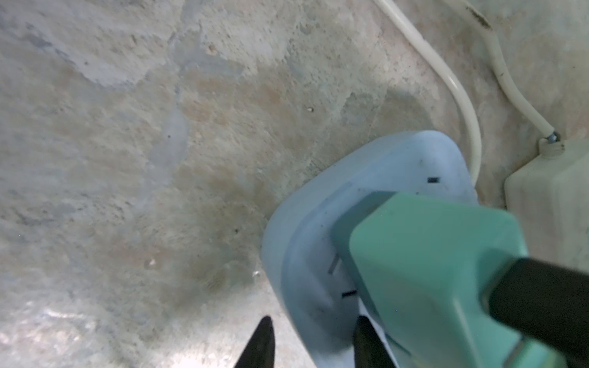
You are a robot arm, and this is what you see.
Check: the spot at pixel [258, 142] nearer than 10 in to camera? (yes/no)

Yes.

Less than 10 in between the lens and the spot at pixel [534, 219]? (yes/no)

Yes.

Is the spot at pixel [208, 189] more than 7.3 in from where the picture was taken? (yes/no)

No.

